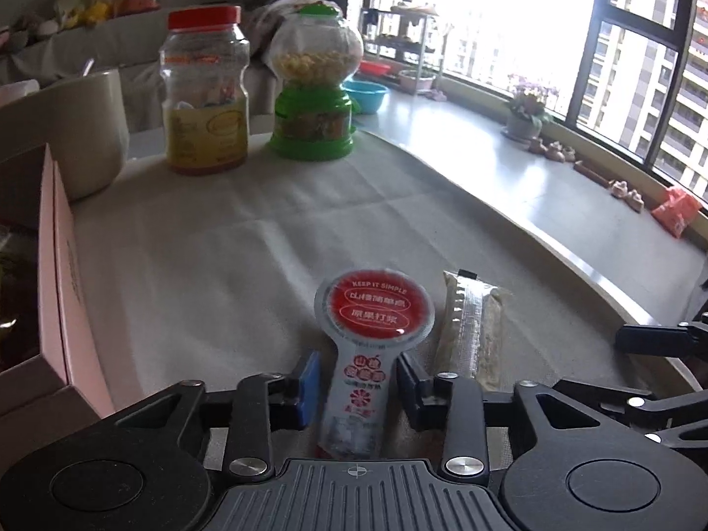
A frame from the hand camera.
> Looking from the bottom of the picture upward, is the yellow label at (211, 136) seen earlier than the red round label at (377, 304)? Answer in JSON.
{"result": "no"}
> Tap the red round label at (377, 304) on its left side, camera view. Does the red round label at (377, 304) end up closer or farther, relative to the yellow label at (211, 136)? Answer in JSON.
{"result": "farther"}
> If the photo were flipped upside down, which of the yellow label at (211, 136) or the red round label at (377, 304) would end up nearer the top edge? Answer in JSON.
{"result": "the red round label"}
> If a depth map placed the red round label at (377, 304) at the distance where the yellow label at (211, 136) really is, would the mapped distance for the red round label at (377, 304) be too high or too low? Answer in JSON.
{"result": "too high"}
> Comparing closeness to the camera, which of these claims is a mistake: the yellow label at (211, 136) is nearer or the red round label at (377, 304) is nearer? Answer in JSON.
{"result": "the yellow label is nearer"}
